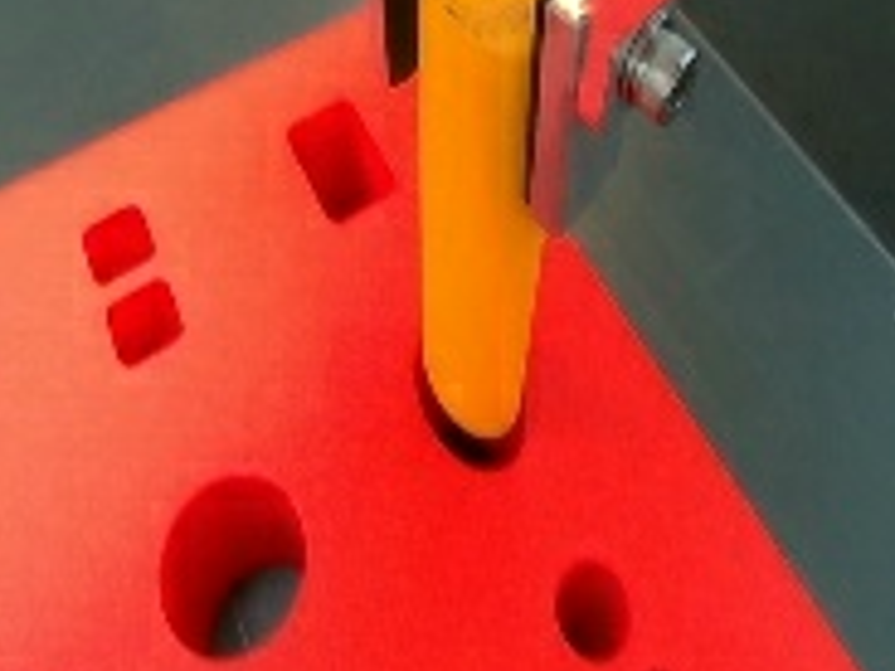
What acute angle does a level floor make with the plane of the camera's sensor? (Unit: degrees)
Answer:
roughly 30°
